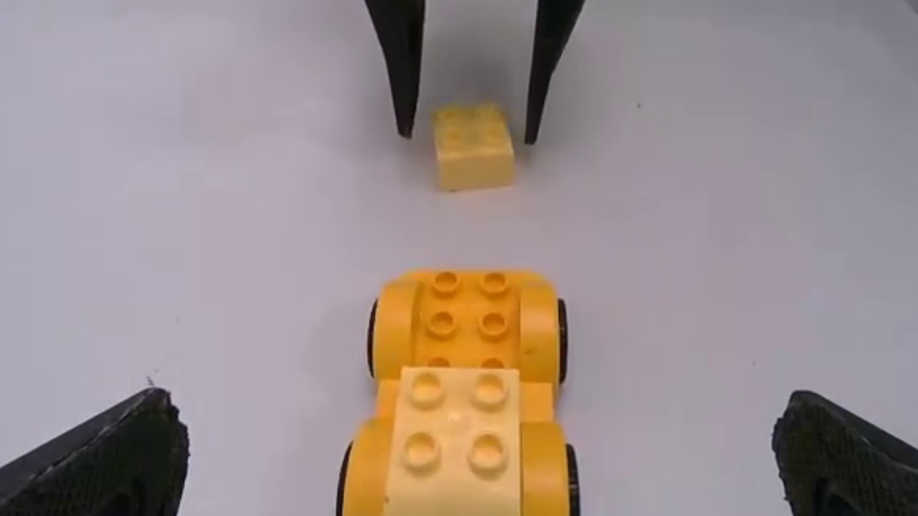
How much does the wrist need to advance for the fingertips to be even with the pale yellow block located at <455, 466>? ~0.033 m
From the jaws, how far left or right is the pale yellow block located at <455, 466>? left: 0.004 m
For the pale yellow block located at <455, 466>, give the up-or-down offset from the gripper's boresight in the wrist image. down: 0.047 m
